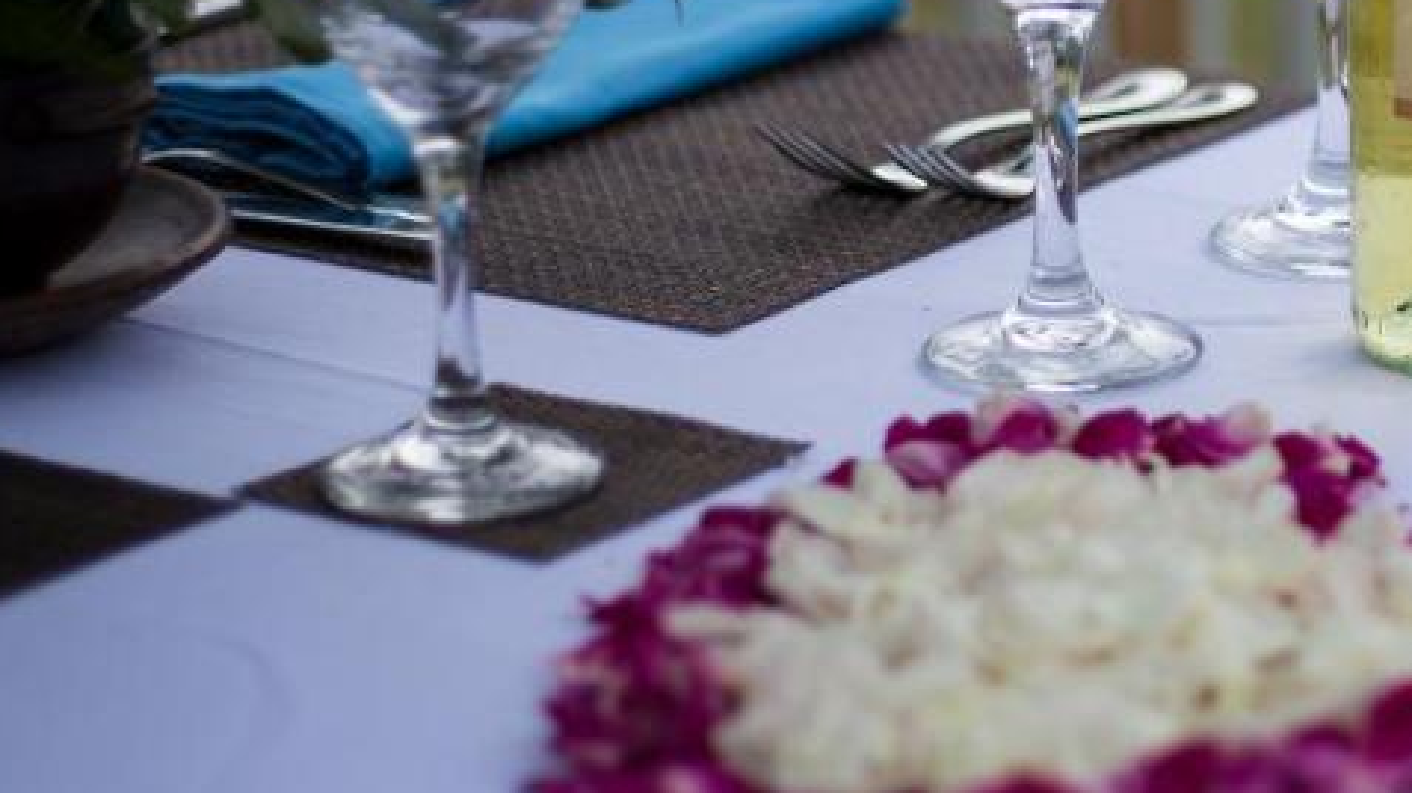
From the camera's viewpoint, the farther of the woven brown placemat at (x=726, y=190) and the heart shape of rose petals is the woven brown placemat.
